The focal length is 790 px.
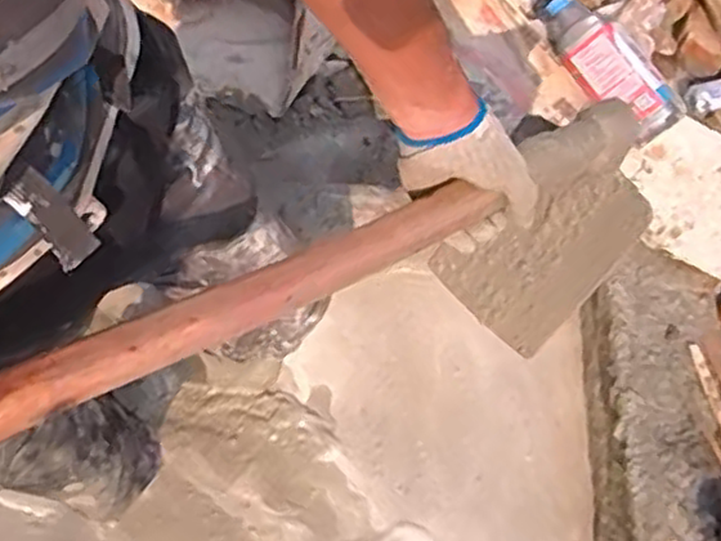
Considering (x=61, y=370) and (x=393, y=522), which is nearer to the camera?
(x=61, y=370)

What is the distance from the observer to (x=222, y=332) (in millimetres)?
488

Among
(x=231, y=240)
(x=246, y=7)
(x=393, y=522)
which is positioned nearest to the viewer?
(x=231, y=240)

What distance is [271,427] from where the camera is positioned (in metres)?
1.134

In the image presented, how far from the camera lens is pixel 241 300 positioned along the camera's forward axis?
0.500 m

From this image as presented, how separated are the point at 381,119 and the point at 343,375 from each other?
60.5 cm

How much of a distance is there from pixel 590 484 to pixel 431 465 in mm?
220

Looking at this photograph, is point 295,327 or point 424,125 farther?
point 295,327

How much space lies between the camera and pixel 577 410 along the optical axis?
3.780 feet

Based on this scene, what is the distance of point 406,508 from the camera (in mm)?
1079

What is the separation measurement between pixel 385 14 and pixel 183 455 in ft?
2.677

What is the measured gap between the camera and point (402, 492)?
108.7cm

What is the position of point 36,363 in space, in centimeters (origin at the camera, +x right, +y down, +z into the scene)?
(-17.8, 5.1, 42.9)

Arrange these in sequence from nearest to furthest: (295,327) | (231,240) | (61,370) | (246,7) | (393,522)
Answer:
(61,370) → (231,240) → (295,327) → (393,522) → (246,7)

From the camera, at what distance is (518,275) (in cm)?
85.4

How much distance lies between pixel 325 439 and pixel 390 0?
2.541 ft

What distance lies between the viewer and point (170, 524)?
107.8cm

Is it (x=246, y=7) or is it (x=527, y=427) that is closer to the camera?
(x=527, y=427)

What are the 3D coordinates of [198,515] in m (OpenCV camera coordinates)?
(-0.221, 0.333, 1.085)

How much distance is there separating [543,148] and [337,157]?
0.890 m

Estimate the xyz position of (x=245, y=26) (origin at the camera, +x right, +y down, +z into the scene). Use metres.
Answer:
(-0.219, -0.464, 1.462)

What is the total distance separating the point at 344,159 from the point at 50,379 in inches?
45.55

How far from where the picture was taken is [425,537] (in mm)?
1063
